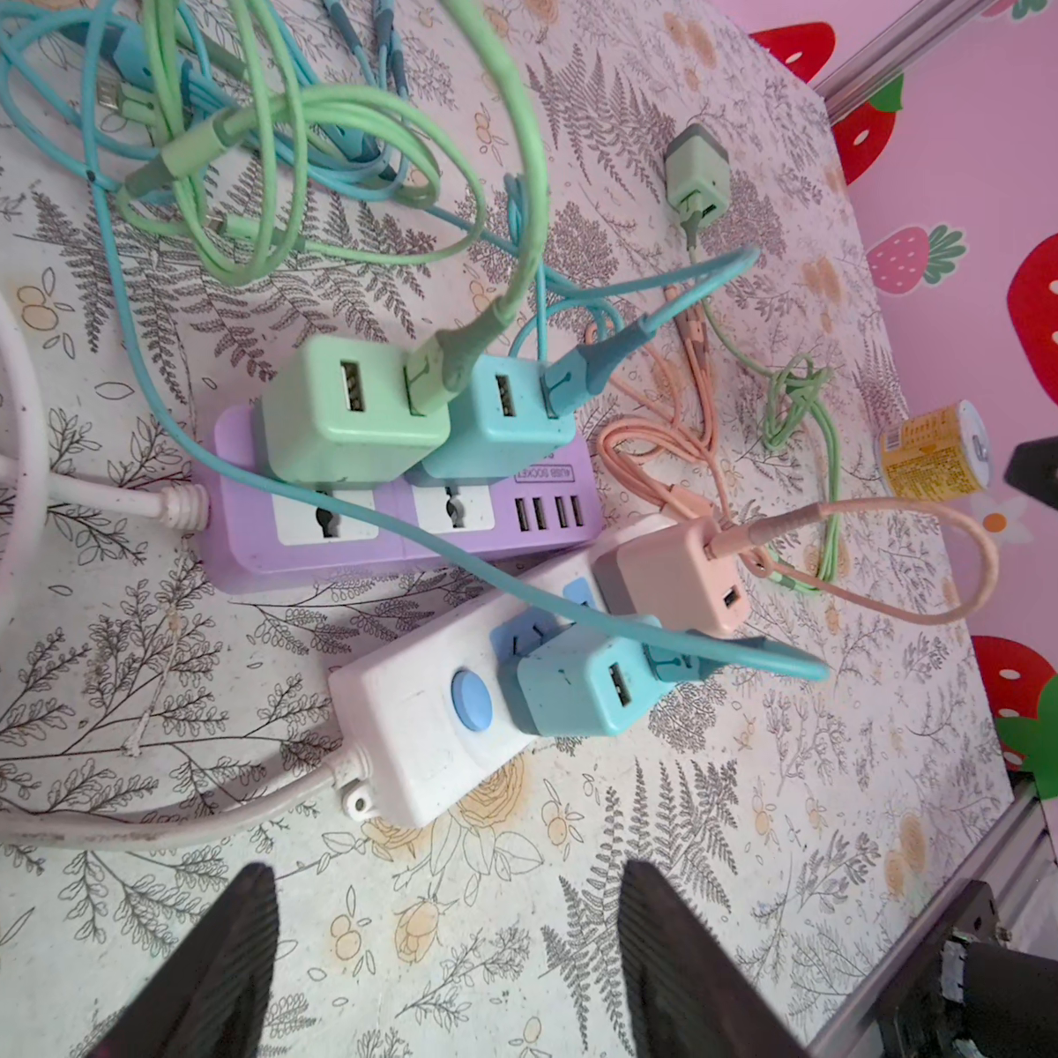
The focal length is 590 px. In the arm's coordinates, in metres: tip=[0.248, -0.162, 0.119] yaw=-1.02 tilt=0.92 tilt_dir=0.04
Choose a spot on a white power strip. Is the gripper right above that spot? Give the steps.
White power strip: pixel (427, 758)
Where the gripper would land: (261, 831)
Gap right in the picture ≈ 0.046 m
Gap up in the picture ≈ 0.019 m
Picture right, in the arm's axes = (cos(yaw), sin(yaw)) = (cos(-1.02), sin(-1.02)) = (0.523, -0.852)
Picture up, in the arm's axes = (-sin(yaw), cos(yaw)) = (0.852, 0.523)
Move = gap right · picture right + gap up · picture up = 0.046 · (0.523, -0.852) + 0.019 · (0.852, 0.523) = (0.040, -0.029) m
Target = tip + move = (0.248, -0.162) + (0.040, -0.029) = (0.288, -0.191) m
Distance to move = √(0.040² + (-0.029)²) = 0.049 m
Lined up (within 0.02 m)? 0.049 ≥ 0.02, so no
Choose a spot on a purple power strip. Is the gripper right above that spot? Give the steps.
Purple power strip: pixel (539, 512)
Where the gripper would land: (261, 831)
Gap right in the picture ≈ 0.095 m
Gap up in the picture ≈ 0.106 m
Picture right, in the arm's axes = (cos(yaw), sin(yaw)) = (cos(-1.02), sin(-1.02)) = (0.523, -0.852)
Picture up, in the arm's axes = (-sin(yaw), cos(yaw)) = (0.852, 0.523)
Move = gap right · picture right + gap up · picture up = 0.095 · (0.523, -0.852) + 0.106 · (0.852, 0.523) = (0.140, -0.026) m
Target = tip + move = (0.248, -0.162) + (0.140, -0.026) = (0.388, -0.188) m
Distance to move = √(0.140² + (-0.026)²) = 0.142 m
Lined up (within 0.02 m)? 0.142 ≥ 0.02, so no
